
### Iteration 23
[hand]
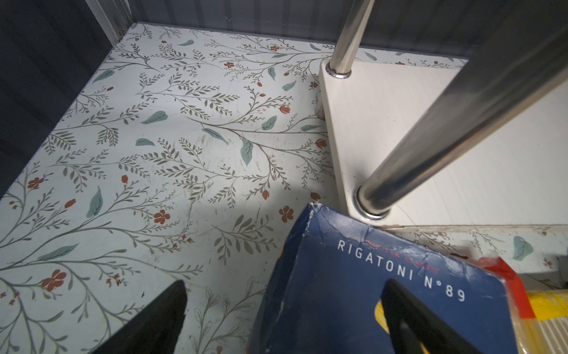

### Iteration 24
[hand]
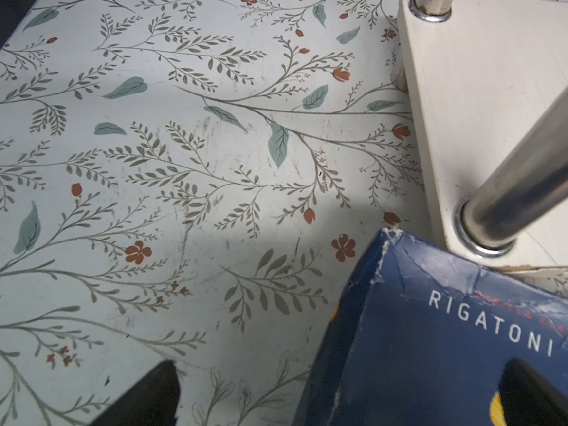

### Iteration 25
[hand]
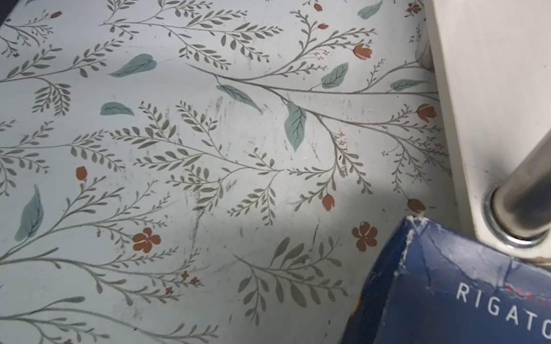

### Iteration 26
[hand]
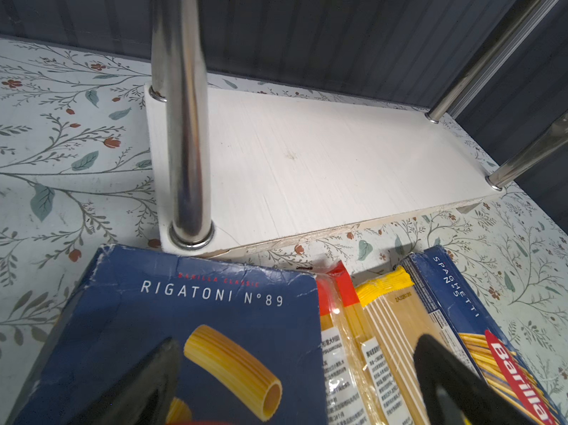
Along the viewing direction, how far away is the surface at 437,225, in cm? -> Maybe 37.4 cm.
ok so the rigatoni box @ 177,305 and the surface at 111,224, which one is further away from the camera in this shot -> I'd go with the surface at 111,224.
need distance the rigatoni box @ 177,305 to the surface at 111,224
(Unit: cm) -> Best guess: 13.2 cm.
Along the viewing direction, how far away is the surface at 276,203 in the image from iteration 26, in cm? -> Around 21.5 cm.
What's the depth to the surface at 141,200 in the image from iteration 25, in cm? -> Close to 24.0 cm.
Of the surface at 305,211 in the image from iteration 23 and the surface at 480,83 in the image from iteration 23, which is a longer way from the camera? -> I think the surface at 305,211 in the image from iteration 23.
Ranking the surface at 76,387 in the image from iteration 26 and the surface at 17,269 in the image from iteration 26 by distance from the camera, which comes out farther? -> The surface at 17,269 in the image from iteration 26 is more distant.
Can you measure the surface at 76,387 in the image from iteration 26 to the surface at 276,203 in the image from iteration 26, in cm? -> Best guess: 15.7 cm.
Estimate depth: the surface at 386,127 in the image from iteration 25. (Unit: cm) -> It's roughly 24.5 cm from the lens.
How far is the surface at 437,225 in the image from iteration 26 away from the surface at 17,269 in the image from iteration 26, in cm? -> roughly 48.4 cm
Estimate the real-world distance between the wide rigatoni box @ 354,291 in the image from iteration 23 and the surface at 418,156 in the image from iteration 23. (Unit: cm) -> 8.6 cm
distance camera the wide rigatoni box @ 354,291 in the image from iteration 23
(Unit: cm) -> I'd estimate 12.8 cm.
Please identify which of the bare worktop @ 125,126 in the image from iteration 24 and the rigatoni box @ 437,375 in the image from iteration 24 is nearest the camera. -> The rigatoni box is the nearer one.
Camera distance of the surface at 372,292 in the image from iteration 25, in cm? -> I'd estimate 13.3 cm.
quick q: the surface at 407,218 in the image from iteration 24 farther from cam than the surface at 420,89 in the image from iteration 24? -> yes
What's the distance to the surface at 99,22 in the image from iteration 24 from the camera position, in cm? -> The camera is 31.7 cm from the surface at 99,22 in the image from iteration 24.
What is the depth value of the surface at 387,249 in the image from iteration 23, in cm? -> The surface at 387,249 in the image from iteration 23 sits about 14.0 cm away.
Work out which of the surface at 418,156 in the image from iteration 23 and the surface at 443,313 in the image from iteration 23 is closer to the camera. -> The surface at 418,156 in the image from iteration 23, I think.
